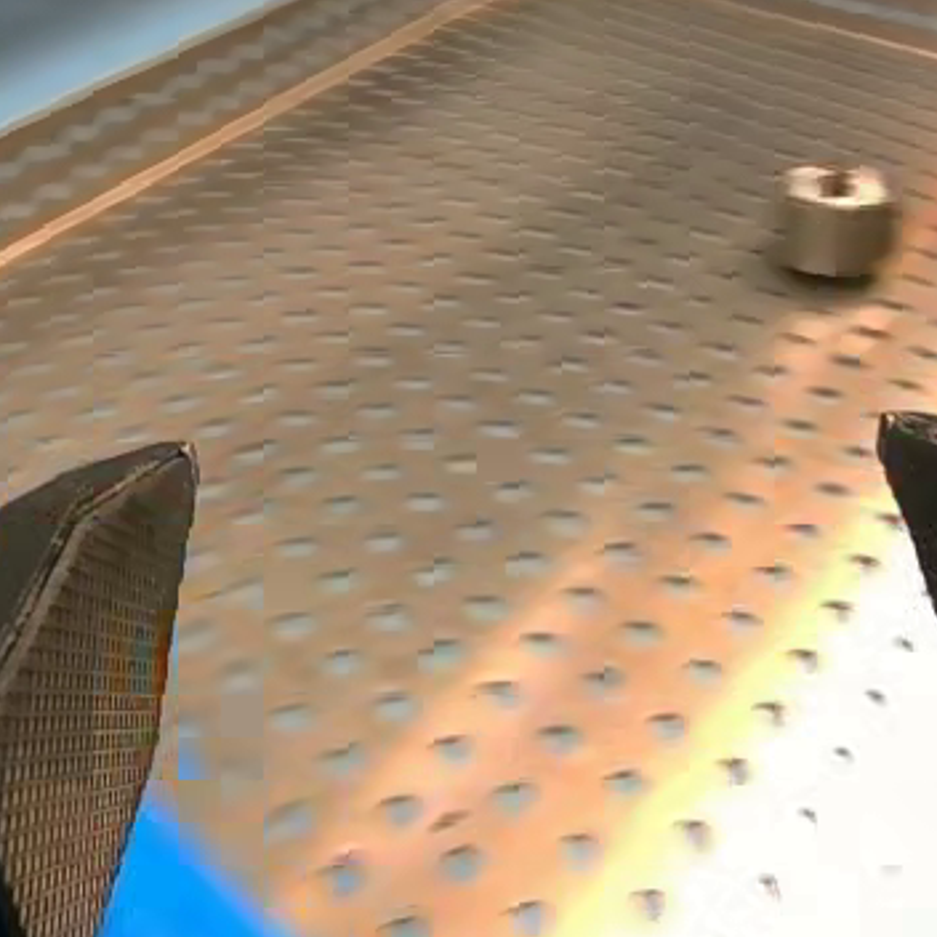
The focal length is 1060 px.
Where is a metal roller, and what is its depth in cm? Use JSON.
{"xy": [839, 211], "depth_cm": 29.3}
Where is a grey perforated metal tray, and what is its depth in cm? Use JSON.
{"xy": [560, 650], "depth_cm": 21.3}
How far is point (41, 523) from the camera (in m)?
0.080
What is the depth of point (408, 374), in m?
0.278
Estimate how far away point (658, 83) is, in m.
0.389
